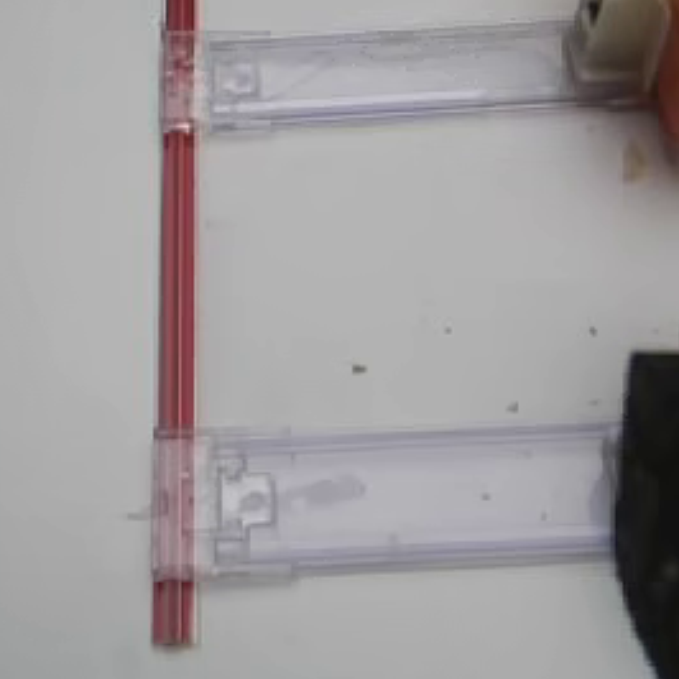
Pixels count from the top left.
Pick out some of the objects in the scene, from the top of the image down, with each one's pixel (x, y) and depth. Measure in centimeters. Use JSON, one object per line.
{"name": "clear plastic rail", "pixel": [215, 82], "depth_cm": 40.7}
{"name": "clear plastic rail", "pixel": [228, 504], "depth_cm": 33.1}

